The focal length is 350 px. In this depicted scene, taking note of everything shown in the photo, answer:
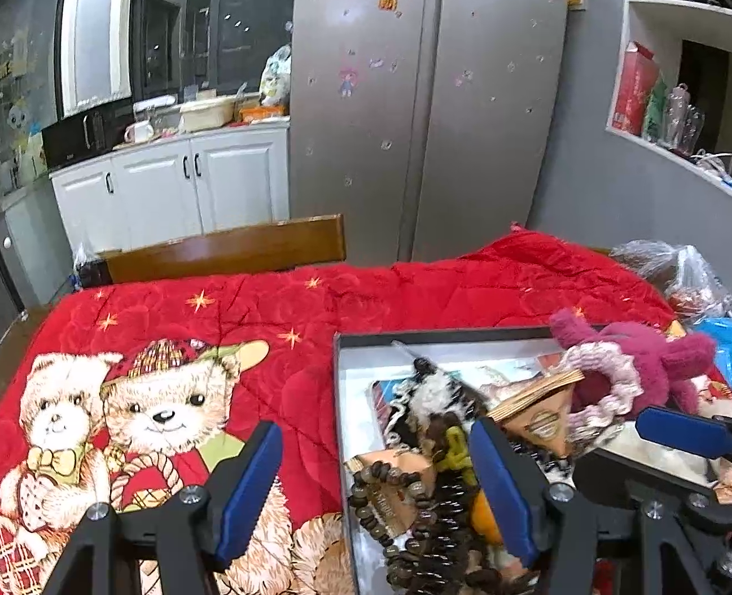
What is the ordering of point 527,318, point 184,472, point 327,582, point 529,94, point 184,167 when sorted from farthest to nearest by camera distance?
point 184,167
point 529,94
point 527,318
point 184,472
point 327,582

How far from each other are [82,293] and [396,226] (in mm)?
1043

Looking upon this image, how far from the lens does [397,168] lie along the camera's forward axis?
43.91 inches

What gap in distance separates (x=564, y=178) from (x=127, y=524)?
4.503ft

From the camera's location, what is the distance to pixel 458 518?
0.152 metres

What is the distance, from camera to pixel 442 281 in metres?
0.414

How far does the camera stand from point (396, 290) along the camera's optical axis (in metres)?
0.391

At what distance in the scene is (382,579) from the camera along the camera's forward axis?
157mm

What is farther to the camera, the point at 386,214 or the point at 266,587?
the point at 386,214

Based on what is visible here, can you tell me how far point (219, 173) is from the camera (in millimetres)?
1413

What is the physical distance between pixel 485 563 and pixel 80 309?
1.635 feet

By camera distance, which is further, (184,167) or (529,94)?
(184,167)

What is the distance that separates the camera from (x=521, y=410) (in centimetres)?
18.0

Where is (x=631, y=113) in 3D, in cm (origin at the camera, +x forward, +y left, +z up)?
(70.8, -78.4, 58.9)

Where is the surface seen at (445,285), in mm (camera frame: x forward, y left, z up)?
(408, -95, 15)

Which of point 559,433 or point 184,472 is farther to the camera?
point 184,472

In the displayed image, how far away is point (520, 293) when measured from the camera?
0.407 meters

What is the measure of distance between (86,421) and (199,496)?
266 millimetres

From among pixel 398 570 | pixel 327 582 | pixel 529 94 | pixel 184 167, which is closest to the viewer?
pixel 398 570

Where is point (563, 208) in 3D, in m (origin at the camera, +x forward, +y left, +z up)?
(1.099, -0.717, 0.346)

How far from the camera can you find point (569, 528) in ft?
0.180

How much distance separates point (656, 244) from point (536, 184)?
2.434 feet

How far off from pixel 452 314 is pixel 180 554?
1.140 ft
